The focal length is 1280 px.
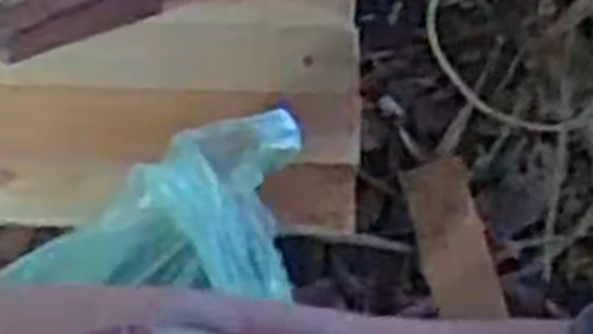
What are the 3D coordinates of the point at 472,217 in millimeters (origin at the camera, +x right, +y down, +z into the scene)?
(116, 33, 849)

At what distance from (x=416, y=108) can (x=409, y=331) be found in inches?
17.34

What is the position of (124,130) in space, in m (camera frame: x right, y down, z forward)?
(-0.111, -0.023, 0.824)

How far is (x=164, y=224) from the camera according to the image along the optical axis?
0.709 metres

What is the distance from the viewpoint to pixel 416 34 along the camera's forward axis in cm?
95.7

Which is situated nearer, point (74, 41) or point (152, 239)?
point (152, 239)

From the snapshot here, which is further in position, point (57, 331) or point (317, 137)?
point (317, 137)

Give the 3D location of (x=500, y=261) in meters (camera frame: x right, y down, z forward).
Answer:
(0.132, 0.061, 0.835)

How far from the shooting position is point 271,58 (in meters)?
0.838

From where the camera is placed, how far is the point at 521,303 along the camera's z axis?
820mm

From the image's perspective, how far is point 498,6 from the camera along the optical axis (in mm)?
959

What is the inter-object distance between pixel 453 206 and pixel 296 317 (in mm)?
394

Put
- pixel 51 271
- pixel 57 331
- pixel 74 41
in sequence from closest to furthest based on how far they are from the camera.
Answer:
pixel 57 331 < pixel 51 271 < pixel 74 41

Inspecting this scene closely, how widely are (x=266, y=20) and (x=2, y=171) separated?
0.198 meters

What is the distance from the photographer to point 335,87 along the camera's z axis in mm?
834

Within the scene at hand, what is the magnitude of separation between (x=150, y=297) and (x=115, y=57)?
396mm

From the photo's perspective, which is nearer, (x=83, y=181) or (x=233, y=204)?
(x=233, y=204)

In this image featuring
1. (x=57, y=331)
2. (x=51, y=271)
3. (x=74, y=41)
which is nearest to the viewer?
(x=57, y=331)

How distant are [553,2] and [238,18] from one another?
0.203 metres

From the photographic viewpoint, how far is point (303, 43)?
83.8 cm

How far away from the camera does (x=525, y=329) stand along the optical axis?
1.666 ft

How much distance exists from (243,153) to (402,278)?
18.7cm

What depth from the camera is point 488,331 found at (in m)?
0.502
